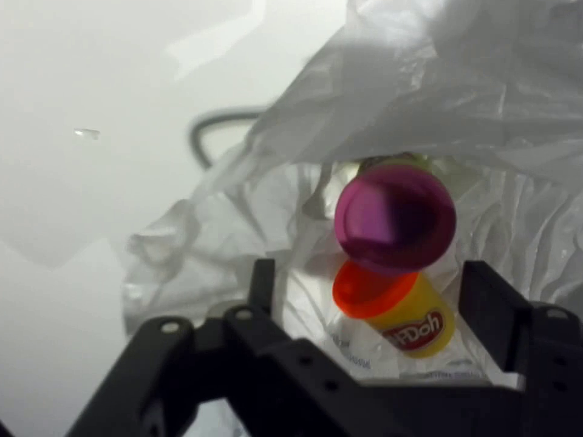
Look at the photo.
Camera distance of the surface at <343, 117>?
Answer: 163 millimeters.
Could you estimate how far the surface at <204, 116> is from the camera?
Answer: 243 millimeters.
In the actual world, the surface at <25, 112> is how far from the surface at <343, 117>?
Answer: 204 millimeters.
The surface at <16, 401> vs the surface at <14, 215>, which is nearer the lens?
Answer: The surface at <14, 215>.
How far away from the viewer does the surface at <366, 202> sit?
Answer: 190 millimeters.
Depth of the surface at <212, 101> from the viewer?
Answer: 238 millimeters.
camera to the surface at <25, 112> distance pls
Answer: 262 millimeters.
